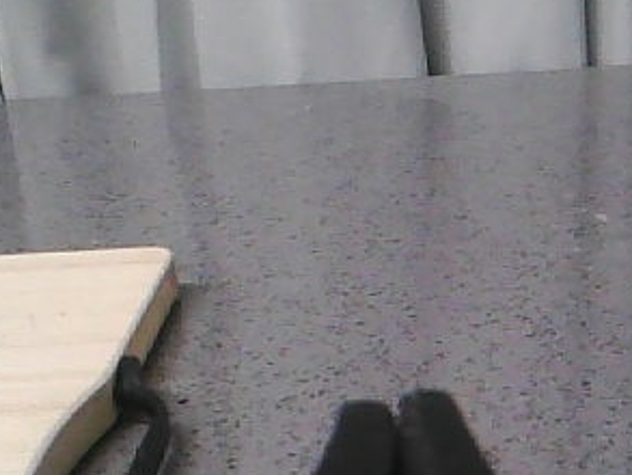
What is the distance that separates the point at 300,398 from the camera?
32.9cm

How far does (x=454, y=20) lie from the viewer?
2.284ft

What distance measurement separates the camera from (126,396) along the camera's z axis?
1.049 feet

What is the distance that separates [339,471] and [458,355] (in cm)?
25.2

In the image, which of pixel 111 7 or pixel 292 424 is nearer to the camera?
pixel 292 424

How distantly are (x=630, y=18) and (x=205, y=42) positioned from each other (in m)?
0.290

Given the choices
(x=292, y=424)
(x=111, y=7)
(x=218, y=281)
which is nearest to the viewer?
(x=292, y=424)

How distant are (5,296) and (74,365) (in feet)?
0.222

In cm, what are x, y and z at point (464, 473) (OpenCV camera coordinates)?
(1.3, 2.1, 9.5)

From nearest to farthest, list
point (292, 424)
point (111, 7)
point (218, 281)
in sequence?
1. point (292, 424)
2. point (218, 281)
3. point (111, 7)

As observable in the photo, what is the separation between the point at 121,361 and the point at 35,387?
1.01 inches

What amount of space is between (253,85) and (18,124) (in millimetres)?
157

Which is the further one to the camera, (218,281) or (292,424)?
(218,281)

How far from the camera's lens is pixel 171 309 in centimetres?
39.9

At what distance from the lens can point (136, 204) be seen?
0.516 m

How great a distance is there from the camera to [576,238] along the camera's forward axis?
42.6 cm

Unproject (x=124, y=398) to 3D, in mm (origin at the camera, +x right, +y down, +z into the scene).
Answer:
(-56, 47, 320)

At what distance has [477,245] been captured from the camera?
429 millimetres

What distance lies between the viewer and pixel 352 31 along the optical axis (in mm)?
698

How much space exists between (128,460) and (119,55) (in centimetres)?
48.0

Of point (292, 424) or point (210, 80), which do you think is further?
point (210, 80)

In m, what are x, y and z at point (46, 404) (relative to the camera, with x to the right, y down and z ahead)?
(-0.075, 0.046, 0.307)

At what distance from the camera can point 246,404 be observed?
0.328m
